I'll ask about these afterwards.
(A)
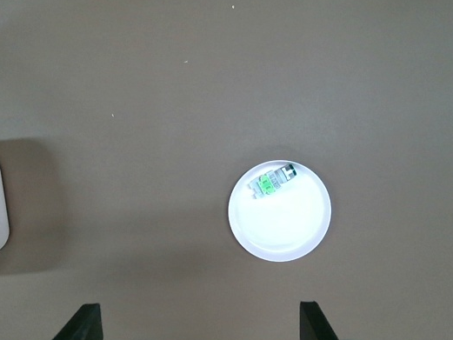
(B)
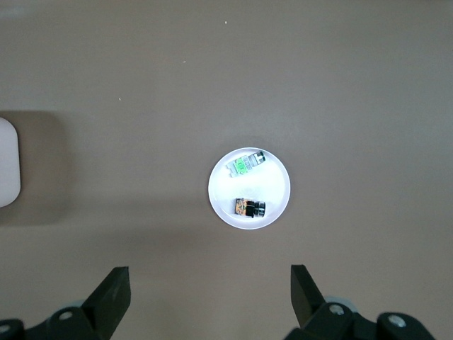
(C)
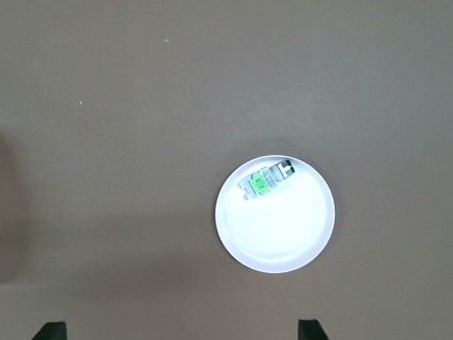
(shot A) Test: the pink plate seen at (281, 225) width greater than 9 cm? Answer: Yes
